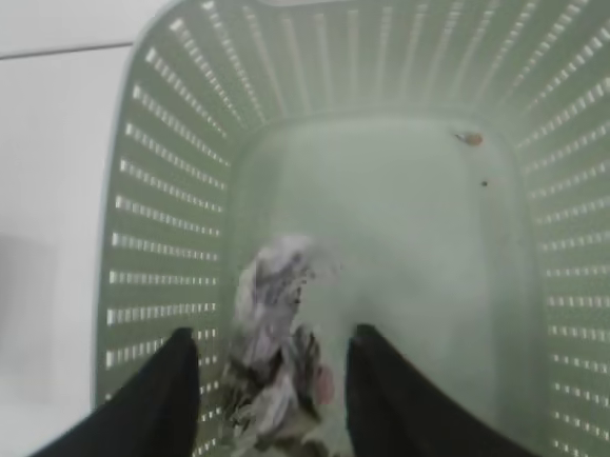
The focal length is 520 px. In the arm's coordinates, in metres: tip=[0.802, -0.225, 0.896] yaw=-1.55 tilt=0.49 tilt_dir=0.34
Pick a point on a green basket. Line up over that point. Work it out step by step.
Green basket: pixel (162, 210)
Spot straight below the gripper: (301, 302)
Offset right in the picture ≈ -0.045 m
Offset up in the picture ≈ 0.035 m
Picture right, in the arm's axes = (cos(yaw), sin(yaw)) = (cos(-1.55), sin(-1.55)) = (0.021, -1.000)
Picture up, in the arm's axes = (-sin(yaw), cos(yaw)) = (1.000, 0.021)
Move = offset right × picture right + offset up × picture up = -0.045 × (0.021, -1.000) + 0.035 × (1.000, 0.021) = (0.034, 0.046) m
New position = tip + move = (0.802, -0.225) + (0.034, 0.046) = (0.836, -0.179) m
Length of the move = √(0.034² + 0.046²) = 0.057 m
Already lined up (within 0.02 m)? 0.057 ≥ 0.02, so no
